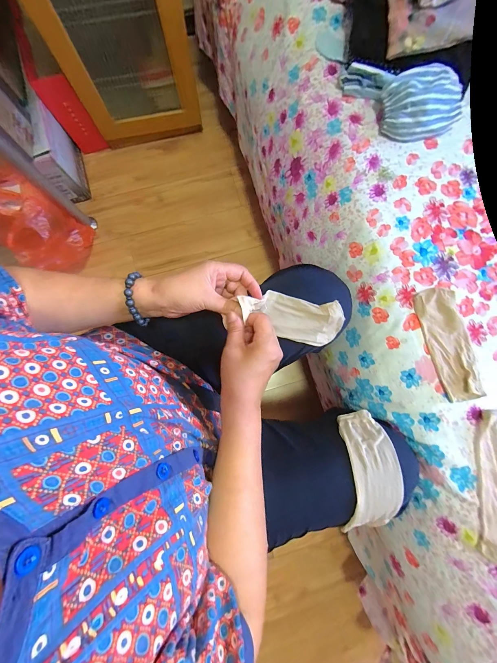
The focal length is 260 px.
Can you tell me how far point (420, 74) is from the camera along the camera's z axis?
0.41 meters

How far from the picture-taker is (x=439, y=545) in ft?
1.37

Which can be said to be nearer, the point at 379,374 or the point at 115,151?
the point at 379,374

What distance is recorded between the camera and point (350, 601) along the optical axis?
2.621ft

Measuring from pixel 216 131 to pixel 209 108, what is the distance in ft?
0.34

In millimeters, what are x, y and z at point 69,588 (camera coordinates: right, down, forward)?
(-109, 157, 158)

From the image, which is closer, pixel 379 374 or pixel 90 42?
pixel 379 374

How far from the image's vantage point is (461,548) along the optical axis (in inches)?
15.73

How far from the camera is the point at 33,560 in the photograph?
0.15 metres

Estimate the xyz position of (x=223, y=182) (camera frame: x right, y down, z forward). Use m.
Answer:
(-0.090, -0.545, 0.948)

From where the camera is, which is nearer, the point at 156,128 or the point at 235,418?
the point at 235,418

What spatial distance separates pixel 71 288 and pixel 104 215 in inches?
30.71

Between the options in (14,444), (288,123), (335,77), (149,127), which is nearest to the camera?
(14,444)

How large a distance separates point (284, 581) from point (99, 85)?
5.254ft

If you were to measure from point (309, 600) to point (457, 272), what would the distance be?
101.8 cm

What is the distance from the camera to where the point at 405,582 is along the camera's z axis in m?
0.48

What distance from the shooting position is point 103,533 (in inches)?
7.38

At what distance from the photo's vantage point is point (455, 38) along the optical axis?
1.252 ft

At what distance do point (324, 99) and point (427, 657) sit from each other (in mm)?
1016

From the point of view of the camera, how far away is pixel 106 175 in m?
0.96

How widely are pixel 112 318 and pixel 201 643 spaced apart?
0.33 m

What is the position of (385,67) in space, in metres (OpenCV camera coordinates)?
(0.226, -0.434, 0.427)

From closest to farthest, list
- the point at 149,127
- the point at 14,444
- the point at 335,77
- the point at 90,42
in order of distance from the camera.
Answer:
1. the point at 14,444
2. the point at 335,77
3. the point at 90,42
4. the point at 149,127
